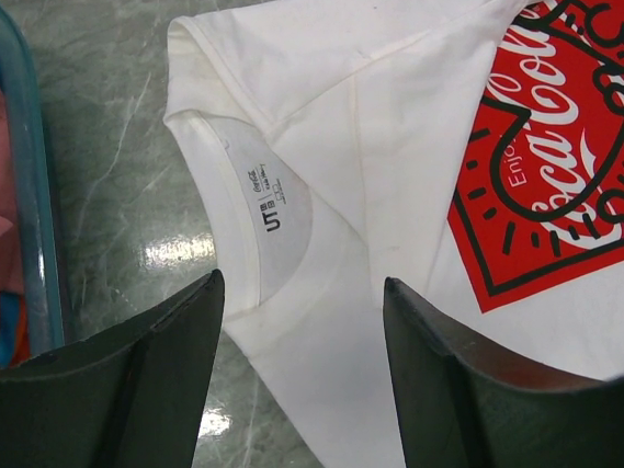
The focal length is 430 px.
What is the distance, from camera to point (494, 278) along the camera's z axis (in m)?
0.318

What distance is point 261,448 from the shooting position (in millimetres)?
291

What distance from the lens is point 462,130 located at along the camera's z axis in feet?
1.056

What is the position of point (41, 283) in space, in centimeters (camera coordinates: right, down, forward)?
(-13.6, 2.5, 21.6)

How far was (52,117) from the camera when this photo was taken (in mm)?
303

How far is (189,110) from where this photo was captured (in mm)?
311

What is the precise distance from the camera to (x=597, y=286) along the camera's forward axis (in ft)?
1.066

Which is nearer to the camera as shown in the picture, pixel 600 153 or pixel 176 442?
pixel 176 442

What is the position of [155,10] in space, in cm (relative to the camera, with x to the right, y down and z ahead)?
(-11.7, -16.7, 31.9)

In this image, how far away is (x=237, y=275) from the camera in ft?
0.986

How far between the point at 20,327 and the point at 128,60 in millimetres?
197

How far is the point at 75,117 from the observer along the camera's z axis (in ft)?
0.999

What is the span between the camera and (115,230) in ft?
0.979

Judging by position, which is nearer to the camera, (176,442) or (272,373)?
(176,442)

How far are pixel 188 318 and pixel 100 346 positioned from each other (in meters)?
0.029

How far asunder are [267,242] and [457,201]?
14.6cm

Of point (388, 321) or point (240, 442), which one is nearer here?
point (388, 321)

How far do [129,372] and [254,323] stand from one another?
0.221 metres

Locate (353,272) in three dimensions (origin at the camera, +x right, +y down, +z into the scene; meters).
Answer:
(0.030, 0.028, 0.309)

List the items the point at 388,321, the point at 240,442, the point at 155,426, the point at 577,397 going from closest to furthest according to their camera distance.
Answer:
the point at 577,397 → the point at 155,426 → the point at 388,321 → the point at 240,442

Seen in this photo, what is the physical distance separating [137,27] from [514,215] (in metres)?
0.316

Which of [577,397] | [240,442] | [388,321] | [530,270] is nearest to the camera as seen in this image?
[577,397]

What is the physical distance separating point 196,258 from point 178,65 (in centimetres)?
14.1
